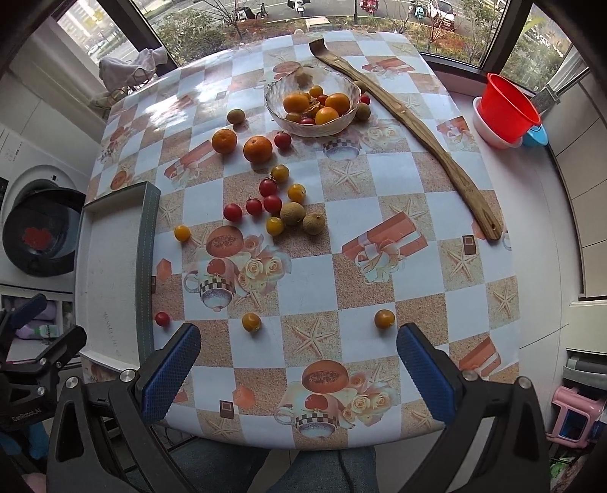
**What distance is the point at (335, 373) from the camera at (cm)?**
24.0

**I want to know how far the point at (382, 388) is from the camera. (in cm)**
22.6

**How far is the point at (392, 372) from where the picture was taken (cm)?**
23.0

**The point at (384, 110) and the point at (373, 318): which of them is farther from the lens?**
point at (384, 110)

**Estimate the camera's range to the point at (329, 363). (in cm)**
24.4

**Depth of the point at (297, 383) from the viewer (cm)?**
24.4

